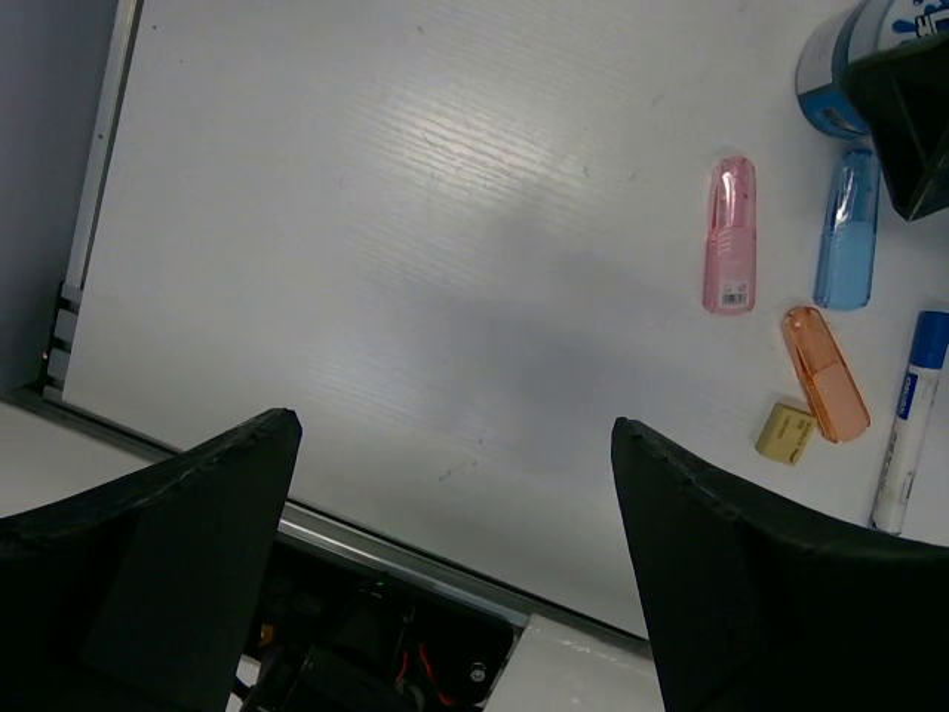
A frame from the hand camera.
- To center the gripper on the pink bar, go left or right?
- Right, as far as I can tell.
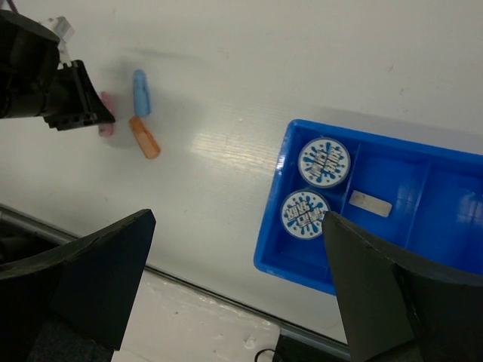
- To center the gripper on the orange bar, go left or right?
- Left, as far as I can tell.
